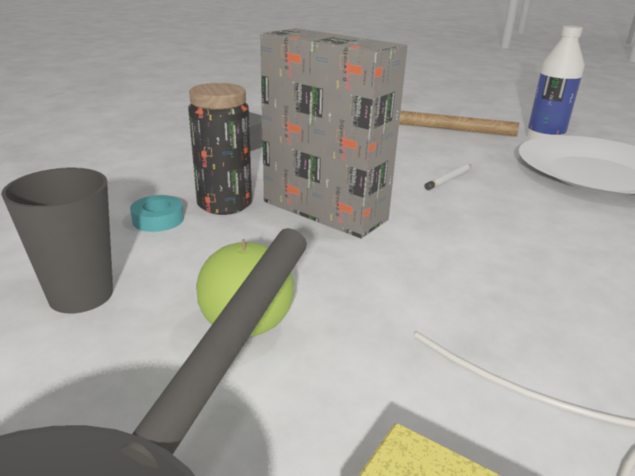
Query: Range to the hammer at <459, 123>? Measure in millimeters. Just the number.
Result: 951
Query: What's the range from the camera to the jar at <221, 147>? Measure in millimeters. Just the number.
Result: 602
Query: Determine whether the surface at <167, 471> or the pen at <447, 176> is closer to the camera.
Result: surface at <167, 471>
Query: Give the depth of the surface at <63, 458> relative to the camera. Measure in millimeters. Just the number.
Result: 258
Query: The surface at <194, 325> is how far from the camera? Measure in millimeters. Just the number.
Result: 466
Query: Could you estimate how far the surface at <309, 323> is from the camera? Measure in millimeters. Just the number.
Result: 474
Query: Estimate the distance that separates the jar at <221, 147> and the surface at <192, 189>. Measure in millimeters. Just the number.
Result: 132
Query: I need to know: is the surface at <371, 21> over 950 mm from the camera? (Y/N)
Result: Y
